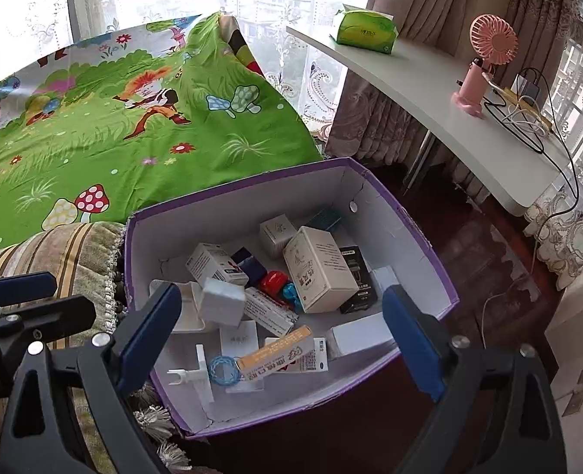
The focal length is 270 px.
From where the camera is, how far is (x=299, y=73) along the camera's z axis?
77.7 centimetres

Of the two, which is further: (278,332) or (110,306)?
(278,332)

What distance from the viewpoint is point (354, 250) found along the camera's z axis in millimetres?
360

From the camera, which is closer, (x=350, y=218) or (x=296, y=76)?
(x=350, y=218)

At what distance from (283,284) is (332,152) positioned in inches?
35.95

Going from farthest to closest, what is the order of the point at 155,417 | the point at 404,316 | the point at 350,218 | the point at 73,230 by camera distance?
1. the point at 350,218
2. the point at 73,230
3. the point at 155,417
4. the point at 404,316

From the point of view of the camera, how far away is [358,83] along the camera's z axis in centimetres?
83.5

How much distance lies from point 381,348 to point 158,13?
0.898 metres

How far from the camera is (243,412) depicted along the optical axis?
0.853 ft

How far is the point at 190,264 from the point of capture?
0.324 meters

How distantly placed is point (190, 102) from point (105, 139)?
6.46 inches

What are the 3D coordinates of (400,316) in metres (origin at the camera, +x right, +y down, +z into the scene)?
(0.042, 0.032, 0.095)

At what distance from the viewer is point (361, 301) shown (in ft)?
1.053

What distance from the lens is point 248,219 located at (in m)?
0.363

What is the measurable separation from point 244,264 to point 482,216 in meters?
1.574

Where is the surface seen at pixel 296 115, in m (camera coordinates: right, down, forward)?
(0.008, -0.181, 0.372)

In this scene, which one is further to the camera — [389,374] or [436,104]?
[389,374]

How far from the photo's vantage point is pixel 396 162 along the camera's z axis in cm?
119.9

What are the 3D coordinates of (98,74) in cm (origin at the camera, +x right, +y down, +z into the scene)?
(-48.2, -39.3, 44.3)

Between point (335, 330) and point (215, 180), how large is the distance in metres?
0.221

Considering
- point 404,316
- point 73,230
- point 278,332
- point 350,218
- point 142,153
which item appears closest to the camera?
point 404,316

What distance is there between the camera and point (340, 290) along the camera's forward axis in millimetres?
292

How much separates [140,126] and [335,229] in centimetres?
36.6
